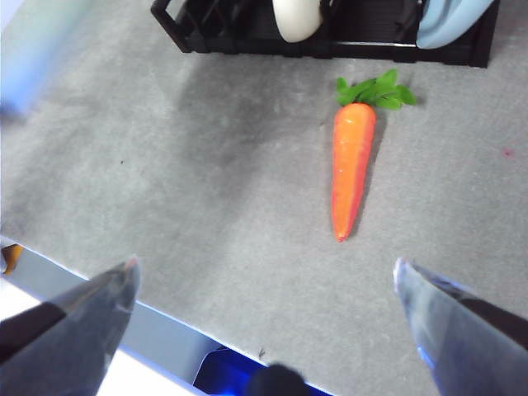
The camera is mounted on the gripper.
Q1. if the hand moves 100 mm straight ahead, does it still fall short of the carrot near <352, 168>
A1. yes

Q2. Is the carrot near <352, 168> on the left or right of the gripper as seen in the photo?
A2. right

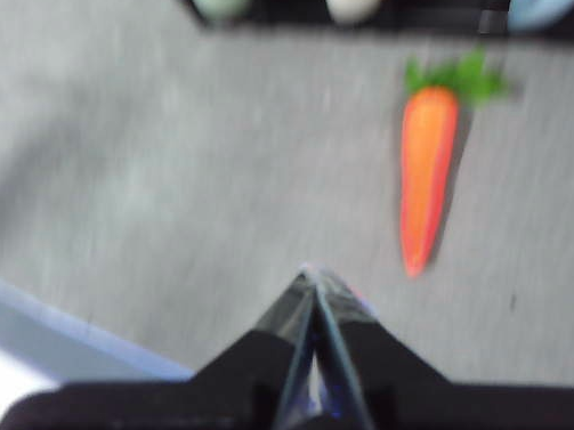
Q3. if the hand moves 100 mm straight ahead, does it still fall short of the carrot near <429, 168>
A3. yes

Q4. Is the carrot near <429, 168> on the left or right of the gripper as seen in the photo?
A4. right

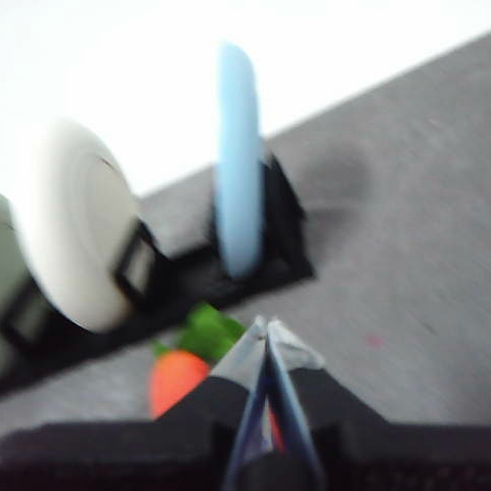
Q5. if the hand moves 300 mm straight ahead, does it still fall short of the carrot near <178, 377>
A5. no

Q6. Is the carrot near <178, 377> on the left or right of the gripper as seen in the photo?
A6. left

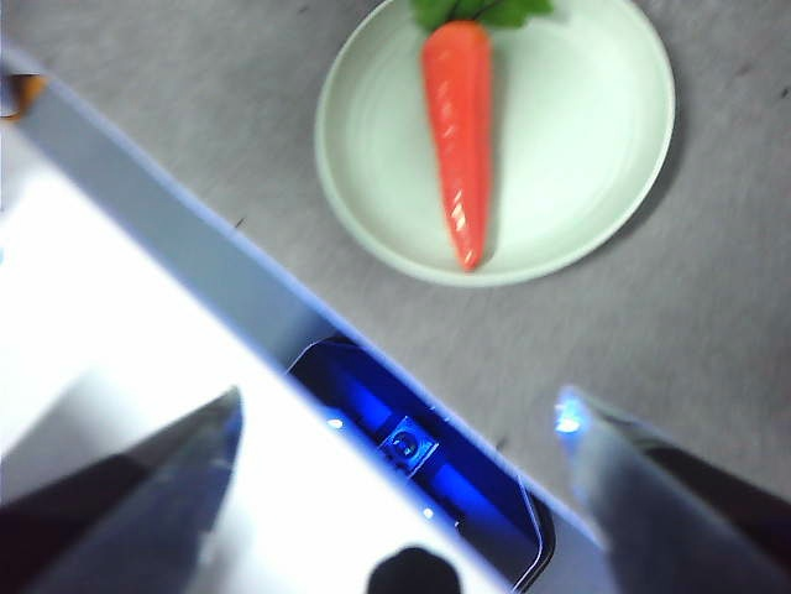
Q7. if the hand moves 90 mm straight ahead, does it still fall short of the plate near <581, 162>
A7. yes

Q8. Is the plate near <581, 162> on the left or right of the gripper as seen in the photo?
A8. right

